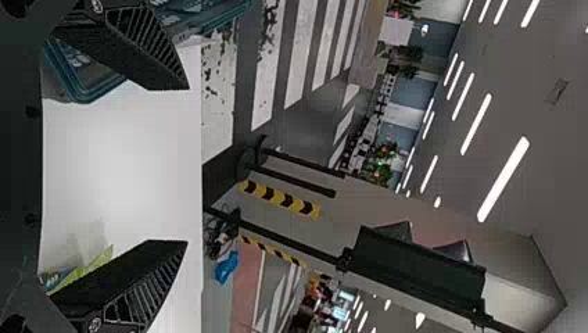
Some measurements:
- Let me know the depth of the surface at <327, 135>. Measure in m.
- 6.24 m
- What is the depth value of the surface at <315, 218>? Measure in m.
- 2.68 m
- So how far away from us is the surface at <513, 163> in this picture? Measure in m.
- 3.63 m
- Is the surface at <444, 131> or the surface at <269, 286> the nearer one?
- the surface at <269, 286>
